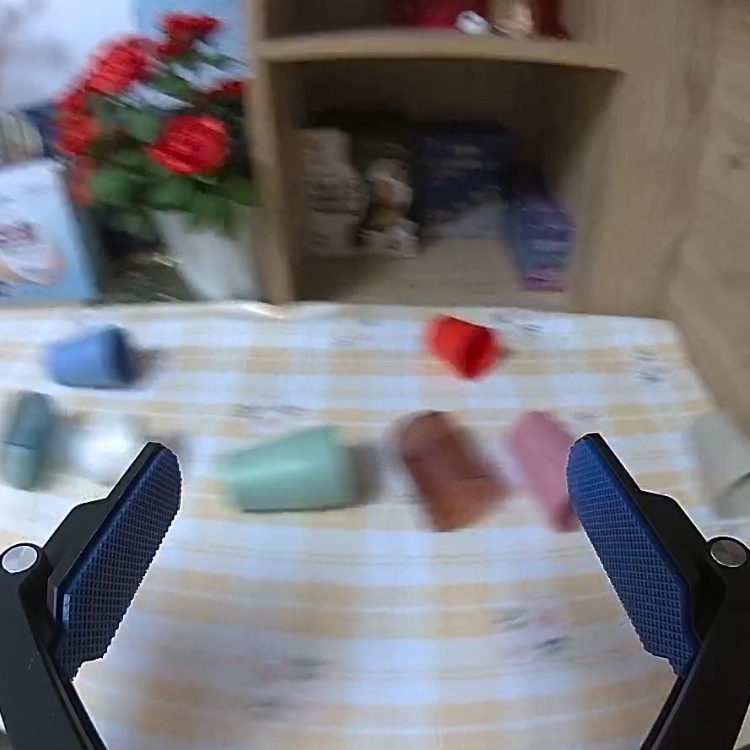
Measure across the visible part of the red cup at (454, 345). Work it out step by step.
True size: about 8.9 cm
Endpoints: (427, 337), (498, 359)
Size in the image = sqrt((498 - 427)^2 + (359 - 337)^2) = 74 px
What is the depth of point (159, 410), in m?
0.558
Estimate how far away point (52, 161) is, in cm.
71.4
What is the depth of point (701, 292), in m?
0.576
